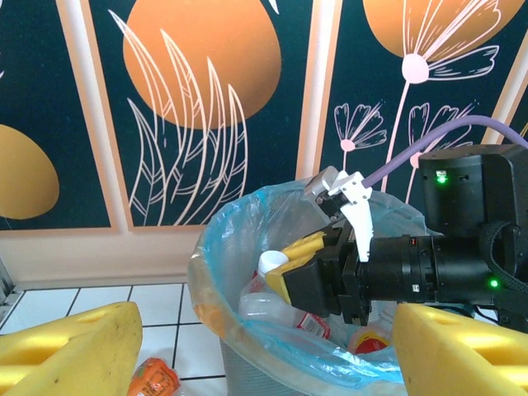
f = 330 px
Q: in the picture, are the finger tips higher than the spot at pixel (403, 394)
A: Yes
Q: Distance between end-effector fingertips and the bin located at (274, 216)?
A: Approx. 340 mm
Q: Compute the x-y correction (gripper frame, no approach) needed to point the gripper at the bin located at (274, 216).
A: Right by 12 mm, down by 140 mm
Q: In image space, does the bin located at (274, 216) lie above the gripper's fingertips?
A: Yes
